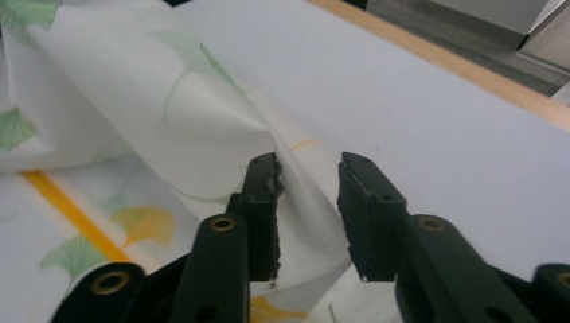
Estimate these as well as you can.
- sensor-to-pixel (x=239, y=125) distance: 13.4 centimeters
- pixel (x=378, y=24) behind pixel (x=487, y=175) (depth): 14.8 centimeters
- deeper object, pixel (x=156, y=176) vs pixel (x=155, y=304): pixel (x=156, y=176)
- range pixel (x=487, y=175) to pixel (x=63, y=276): 31.2 centimeters
